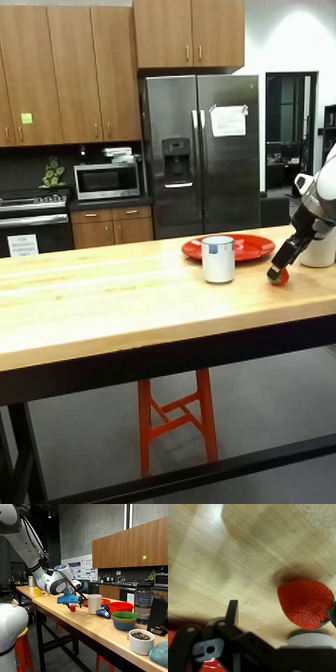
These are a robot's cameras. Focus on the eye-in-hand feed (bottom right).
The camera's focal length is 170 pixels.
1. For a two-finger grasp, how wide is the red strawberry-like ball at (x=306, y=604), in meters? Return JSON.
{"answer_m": 0.043}
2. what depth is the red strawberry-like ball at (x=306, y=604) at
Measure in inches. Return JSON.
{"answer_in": 5.4}
